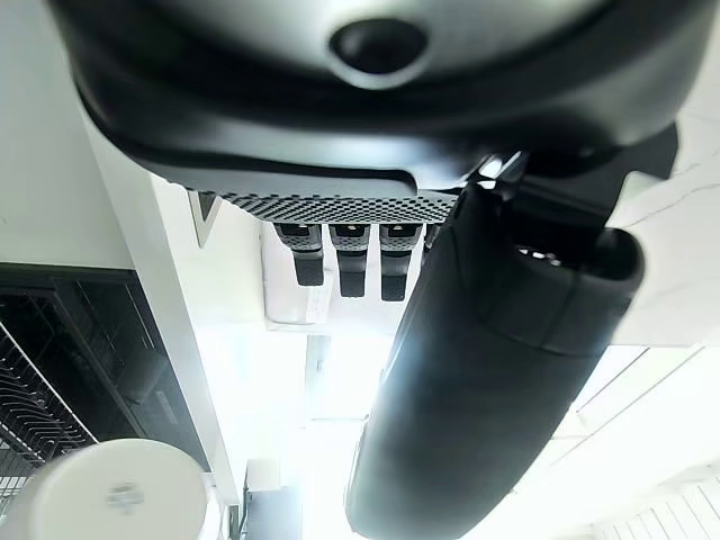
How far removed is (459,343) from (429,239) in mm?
104

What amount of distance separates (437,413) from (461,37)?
6.1 cm

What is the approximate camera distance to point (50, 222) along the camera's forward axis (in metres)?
0.32

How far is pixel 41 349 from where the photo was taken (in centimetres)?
43.6

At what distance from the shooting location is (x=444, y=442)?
70mm

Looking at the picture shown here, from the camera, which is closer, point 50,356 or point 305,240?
point 305,240

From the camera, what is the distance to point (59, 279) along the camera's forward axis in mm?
365

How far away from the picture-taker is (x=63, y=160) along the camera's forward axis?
0.931 ft

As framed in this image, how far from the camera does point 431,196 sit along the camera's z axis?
8.7 cm

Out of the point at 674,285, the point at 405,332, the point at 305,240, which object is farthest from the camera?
the point at 674,285

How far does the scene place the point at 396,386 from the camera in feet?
0.23

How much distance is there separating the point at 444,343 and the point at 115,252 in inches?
15.81

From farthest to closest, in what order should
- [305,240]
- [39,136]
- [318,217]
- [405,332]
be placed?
1. [39,136]
2. [305,240]
3. [318,217]
4. [405,332]

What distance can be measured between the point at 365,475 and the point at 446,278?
58 mm

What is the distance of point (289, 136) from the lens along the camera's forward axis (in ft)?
0.18

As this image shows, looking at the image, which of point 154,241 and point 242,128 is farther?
point 154,241

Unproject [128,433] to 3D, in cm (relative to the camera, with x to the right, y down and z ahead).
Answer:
(-42.8, 26.0, 59.3)

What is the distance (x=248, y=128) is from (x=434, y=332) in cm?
4.6

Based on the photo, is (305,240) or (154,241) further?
(154,241)

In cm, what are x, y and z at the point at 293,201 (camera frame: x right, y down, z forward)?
(-2.1, -2.1, 8.7)

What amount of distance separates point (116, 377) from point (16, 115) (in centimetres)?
36.0

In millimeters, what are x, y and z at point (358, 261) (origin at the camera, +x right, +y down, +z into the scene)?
(-8, -12, 179)

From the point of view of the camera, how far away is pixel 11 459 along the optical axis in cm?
59.3
